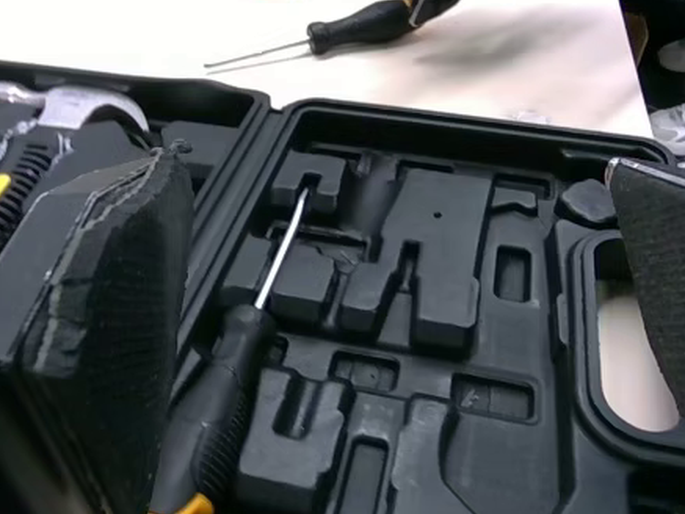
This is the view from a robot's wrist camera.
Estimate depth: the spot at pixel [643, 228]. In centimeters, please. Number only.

9.0

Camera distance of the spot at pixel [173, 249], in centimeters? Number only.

8.6

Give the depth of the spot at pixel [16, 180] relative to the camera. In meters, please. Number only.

0.275

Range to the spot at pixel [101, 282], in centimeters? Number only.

6.3

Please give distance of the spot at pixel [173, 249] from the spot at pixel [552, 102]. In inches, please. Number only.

13.4

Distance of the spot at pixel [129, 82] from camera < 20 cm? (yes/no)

No.

